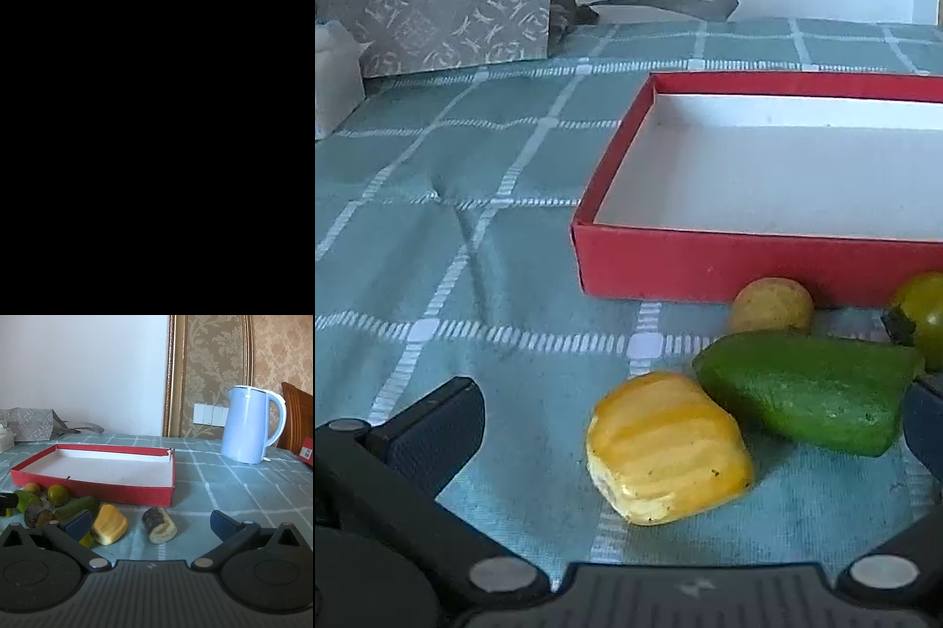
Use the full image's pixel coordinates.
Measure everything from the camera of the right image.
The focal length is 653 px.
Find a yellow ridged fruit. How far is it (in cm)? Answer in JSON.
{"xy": [668, 447], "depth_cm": 16.7}
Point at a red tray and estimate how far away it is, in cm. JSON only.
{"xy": [919, 267], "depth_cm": 23.0}
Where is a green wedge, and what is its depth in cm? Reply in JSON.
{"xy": [810, 399], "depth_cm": 17.8}
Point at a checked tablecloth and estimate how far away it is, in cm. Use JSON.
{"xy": [354, 273], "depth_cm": 27.5}
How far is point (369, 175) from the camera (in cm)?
36.3
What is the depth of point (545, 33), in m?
0.508
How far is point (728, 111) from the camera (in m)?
0.399
